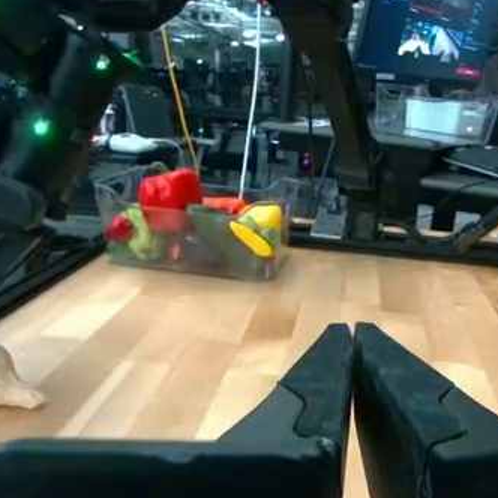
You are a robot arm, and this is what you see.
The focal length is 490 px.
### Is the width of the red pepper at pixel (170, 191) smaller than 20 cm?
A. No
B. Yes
B. Yes

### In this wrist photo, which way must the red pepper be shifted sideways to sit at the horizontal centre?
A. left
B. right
B. right

